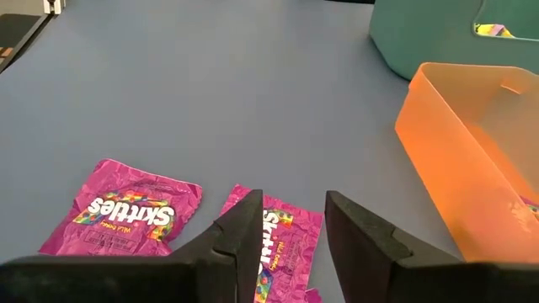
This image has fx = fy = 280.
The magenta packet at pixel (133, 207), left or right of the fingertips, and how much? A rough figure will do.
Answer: left: 105 millimeters
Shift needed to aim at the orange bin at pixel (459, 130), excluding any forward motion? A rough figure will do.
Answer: right: 124 millimeters / up: 1 millimeter
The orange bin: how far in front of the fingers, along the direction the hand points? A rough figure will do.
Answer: 93 millimeters
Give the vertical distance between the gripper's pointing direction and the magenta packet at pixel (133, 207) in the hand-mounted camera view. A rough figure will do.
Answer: down: 45 millimeters
